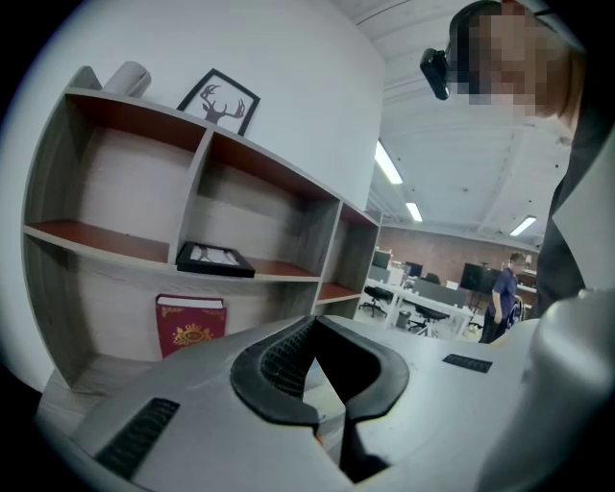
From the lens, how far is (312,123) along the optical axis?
1.313 feet

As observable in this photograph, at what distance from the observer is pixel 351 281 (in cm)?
56.9

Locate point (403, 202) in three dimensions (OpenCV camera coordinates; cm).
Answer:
(254.2, -119.8, 354.2)

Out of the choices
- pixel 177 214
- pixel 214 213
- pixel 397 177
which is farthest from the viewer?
pixel 397 177

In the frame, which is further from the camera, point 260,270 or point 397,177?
point 397,177

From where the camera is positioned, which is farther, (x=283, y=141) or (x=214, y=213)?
(x=283, y=141)

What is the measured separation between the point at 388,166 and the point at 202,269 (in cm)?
235.8

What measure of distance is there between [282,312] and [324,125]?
0.668m

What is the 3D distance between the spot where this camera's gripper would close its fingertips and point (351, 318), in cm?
50.5

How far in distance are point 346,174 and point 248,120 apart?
15.93 inches

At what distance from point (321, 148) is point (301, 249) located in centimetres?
35.1

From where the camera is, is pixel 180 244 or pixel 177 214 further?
pixel 180 244

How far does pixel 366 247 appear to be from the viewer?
0.548m

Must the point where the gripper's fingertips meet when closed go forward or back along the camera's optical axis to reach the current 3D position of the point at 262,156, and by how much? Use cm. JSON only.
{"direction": "forward", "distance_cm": 11.0}

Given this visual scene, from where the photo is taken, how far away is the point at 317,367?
1.374 feet

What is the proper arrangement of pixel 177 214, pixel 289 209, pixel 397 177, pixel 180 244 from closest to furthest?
pixel 177 214, pixel 180 244, pixel 289 209, pixel 397 177

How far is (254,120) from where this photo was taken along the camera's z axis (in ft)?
0.957

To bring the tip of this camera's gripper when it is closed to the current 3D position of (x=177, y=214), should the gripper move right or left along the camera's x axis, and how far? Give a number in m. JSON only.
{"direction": "left", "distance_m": 0.190}

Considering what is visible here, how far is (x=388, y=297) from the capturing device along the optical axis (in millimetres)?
2687

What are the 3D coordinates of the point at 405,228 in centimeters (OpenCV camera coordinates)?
(314.2, -57.5, 430.2)

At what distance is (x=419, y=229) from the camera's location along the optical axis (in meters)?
3.993

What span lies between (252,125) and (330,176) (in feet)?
0.986

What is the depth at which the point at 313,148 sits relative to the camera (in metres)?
0.424

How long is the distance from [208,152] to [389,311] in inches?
109.14

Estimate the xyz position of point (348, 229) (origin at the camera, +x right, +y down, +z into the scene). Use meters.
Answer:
(0.160, -0.071, 0.611)

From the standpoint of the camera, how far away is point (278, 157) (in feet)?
0.758

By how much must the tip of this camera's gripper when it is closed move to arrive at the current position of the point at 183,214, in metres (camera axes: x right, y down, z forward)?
(-0.184, -0.096, 0.050)
